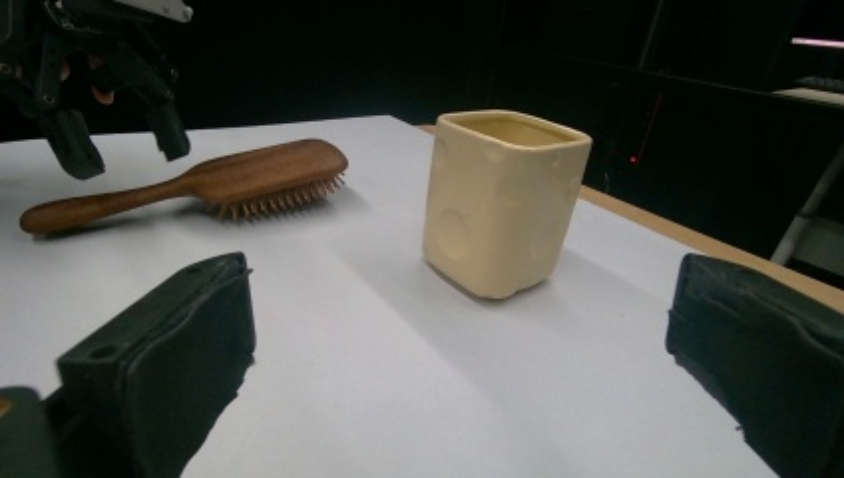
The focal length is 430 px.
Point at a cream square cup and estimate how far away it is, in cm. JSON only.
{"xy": [508, 162], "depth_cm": 24.2}
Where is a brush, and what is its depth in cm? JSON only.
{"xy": [255, 184], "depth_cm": 34.7}
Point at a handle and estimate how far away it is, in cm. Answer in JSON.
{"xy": [54, 216], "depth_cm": 30.6}
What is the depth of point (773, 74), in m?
1.304
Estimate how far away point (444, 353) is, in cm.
24.9
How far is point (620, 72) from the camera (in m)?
1.115
